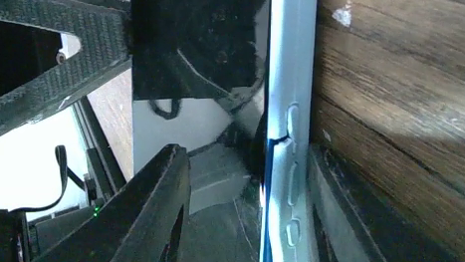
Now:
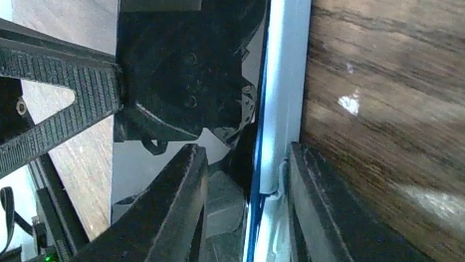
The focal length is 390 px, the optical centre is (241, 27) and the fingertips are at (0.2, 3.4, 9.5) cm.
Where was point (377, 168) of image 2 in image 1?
[368, 77]
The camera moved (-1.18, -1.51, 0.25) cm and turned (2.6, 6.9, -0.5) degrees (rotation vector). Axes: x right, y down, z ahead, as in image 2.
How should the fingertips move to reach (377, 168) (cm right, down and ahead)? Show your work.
In image 1: (368, 77)
Lens distortion: small
Corrected for the turn = (368, 77) rotated by (-2.6, -6.9, 0.5) degrees = (318, 94)
Shift in y = 94 - 168 = -74 px
Pixels from centre = 94 - 27 = 67 px
Depth = (focal length * move down - pixels from centre * move ahead) / shift = (390 * (-1.51) - 67 * 0.25) / (-74) = (-588.9 - 16.75) / (-74) = -605.65 / (-74) = 8.2 cm
Right of the camera = (x - centre x) * depth / focal length = (377 - 241) * 8.2 / 390 = 2.9 cm
Down from the camera = (y - centre y) * depth / focal length = (168 - 27) * 8.2 / 390 = 3.0 cm
Offset = (right, down, depth) - fingertips = (2.9, 3.0, 8.2) - (0.2, 3.4, 9.5) = (2.7, -0.4, -1.3) cm
Between the fingers? maybe
